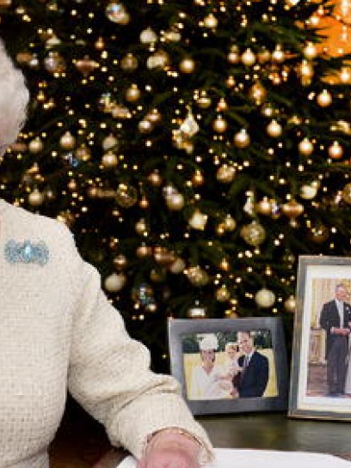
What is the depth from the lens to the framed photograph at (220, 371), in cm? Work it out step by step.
Edge pixels: (169, 365), (288, 365)
True size parallel to the image plane ≈ 24.2 cm
Size in the image = 288 − 169 = 119 px
Focal length ≈ 1270 px
Depth = focal length × true size / size in the image = 1270 × 24.2 / 119 = 258.3 cm
